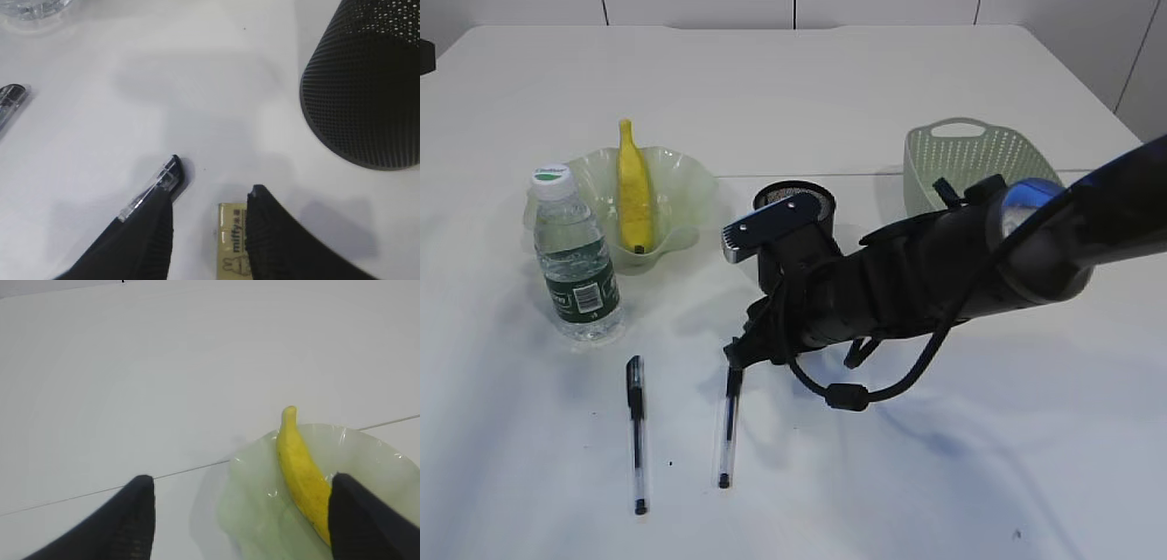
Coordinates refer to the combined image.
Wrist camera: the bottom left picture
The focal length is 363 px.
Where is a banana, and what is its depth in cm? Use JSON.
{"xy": [304, 479], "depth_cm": 39.6}
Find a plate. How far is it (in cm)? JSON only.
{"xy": [397, 476], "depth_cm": 39.5}
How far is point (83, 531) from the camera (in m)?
0.084
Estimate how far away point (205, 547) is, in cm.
38.4
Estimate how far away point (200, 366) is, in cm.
62.6
